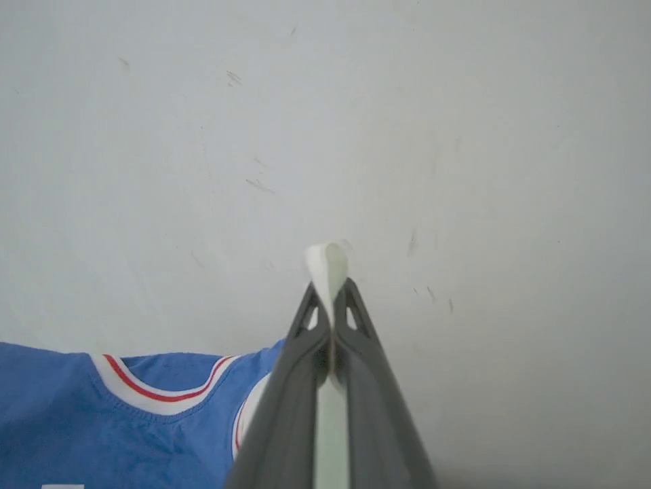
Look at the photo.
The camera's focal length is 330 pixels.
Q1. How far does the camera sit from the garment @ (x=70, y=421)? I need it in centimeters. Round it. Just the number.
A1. 25

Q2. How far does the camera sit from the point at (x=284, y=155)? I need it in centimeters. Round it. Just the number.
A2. 30

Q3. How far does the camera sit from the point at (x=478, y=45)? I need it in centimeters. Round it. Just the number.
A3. 21

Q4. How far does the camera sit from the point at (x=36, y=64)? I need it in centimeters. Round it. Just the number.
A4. 36

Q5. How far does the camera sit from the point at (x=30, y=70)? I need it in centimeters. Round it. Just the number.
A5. 37

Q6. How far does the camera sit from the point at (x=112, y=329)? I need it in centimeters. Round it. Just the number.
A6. 58

